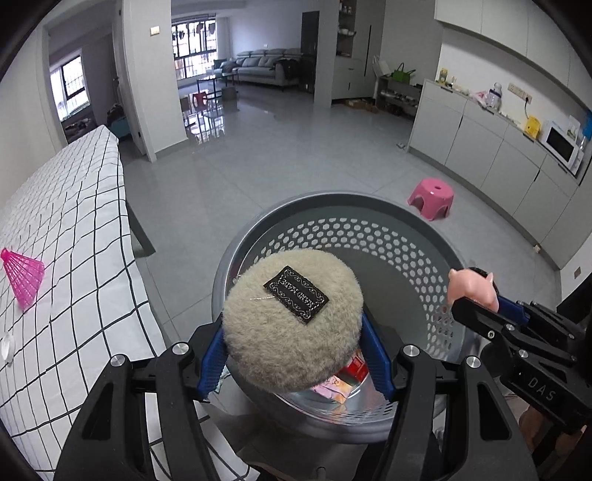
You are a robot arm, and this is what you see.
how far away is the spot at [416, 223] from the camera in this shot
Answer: ~25.1 cm.
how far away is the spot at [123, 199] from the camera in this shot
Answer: ~23.6 cm.
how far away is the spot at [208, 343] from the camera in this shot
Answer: ~7.9 cm.
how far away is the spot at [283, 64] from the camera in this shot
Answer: ~313.3 cm.
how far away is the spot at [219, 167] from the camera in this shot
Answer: ~165.3 cm.
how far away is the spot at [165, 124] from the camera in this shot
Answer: ~166.6 cm.
